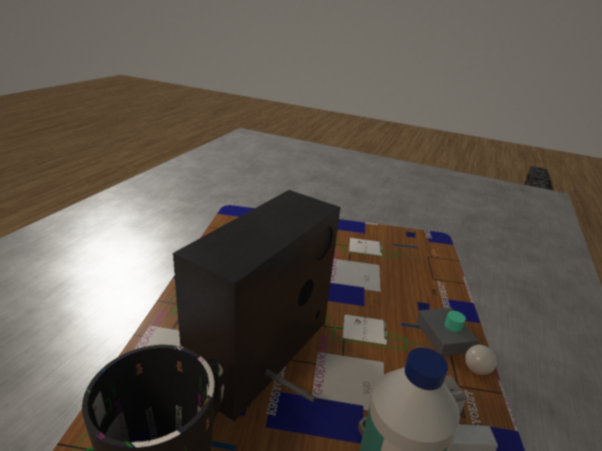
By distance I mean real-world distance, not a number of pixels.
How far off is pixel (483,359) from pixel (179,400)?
339 mm
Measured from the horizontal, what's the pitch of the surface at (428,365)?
0 deg
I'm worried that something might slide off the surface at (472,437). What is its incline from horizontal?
0 deg
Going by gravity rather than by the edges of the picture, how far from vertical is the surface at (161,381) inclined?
3 deg
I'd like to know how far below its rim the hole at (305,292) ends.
10 mm
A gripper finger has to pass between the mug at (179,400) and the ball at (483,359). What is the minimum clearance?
290 mm
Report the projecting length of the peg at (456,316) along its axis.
16 mm
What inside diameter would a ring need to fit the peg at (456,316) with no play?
22 mm
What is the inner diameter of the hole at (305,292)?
33 mm
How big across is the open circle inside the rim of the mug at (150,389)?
86 mm
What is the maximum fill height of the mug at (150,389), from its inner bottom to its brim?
110 mm
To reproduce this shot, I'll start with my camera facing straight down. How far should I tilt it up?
61 deg
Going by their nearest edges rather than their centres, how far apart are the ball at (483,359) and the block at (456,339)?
10 mm
